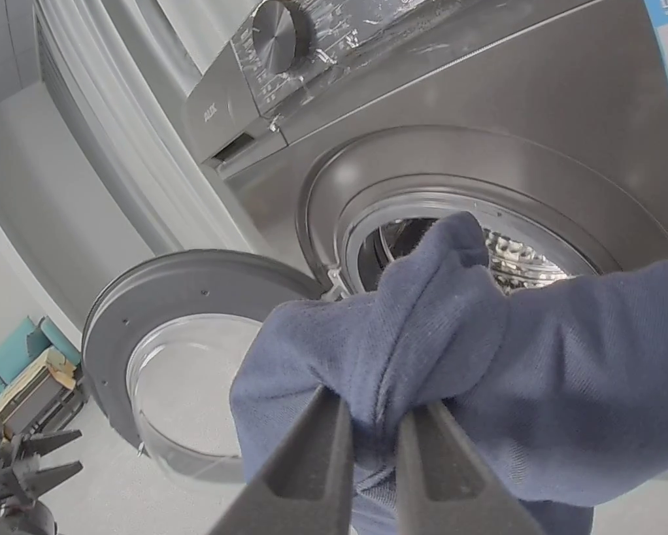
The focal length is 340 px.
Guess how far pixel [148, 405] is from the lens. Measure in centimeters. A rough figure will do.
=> About 51 centimeters.
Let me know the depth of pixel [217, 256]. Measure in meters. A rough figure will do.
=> About 0.45 meters.
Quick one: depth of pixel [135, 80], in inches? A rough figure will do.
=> About 47 inches.
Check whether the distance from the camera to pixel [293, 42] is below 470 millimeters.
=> Yes.
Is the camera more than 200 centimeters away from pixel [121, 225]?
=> Yes.
